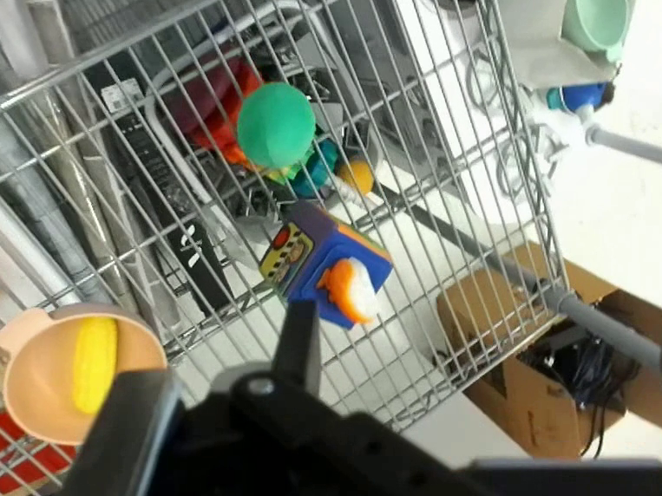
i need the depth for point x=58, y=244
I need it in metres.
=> 1.028m
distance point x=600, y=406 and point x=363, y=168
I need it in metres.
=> 0.780m
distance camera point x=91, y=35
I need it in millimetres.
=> 1007mm
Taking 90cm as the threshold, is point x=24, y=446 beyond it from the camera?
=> No
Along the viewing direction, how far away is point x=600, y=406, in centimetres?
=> 134.2cm
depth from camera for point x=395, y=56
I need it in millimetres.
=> 891mm
